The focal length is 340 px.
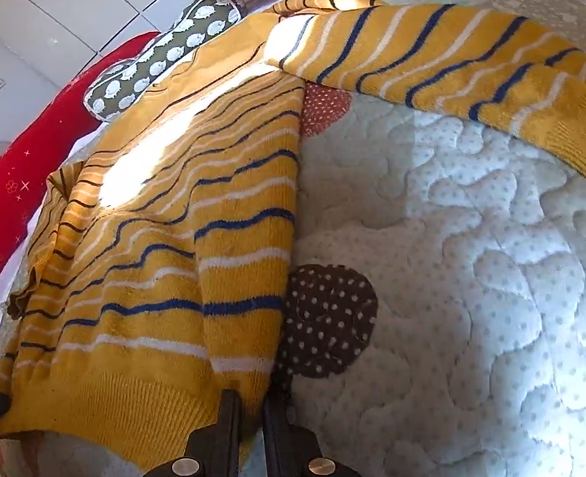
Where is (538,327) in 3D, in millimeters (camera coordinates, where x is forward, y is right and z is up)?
(79, 73, -21)

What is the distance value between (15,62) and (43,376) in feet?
8.601

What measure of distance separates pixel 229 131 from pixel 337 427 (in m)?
0.209

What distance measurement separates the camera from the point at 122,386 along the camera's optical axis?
133mm

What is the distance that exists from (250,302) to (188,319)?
0.110ft

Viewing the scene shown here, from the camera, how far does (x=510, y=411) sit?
0.073 metres

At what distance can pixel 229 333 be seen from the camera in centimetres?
12.1

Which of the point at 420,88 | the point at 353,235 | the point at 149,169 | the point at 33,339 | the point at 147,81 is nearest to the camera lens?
the point at 353,235

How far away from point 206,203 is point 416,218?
10.8cm

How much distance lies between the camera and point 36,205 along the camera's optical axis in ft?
2.232

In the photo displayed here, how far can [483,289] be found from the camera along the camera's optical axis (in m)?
0.095

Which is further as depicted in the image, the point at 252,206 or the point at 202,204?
the point at 202,204

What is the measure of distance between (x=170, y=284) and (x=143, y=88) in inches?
25.85

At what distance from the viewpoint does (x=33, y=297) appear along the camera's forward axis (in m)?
0.244

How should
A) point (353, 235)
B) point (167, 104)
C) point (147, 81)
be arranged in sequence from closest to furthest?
point (353, 235) → point (167, 104) → point (147, 81)

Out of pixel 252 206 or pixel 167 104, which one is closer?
pixel 252 206

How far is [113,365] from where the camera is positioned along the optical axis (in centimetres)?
14.4

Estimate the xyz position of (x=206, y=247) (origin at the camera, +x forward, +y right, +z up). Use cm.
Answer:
(15.5, -4.0, -0.4)

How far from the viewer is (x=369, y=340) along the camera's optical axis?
10.5 cm

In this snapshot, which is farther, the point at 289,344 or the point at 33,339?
the point at 33,339

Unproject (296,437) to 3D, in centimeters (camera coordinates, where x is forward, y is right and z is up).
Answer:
(8.3, 0.2, -5.4)

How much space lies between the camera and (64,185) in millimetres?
471

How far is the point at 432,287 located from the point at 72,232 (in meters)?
0.355
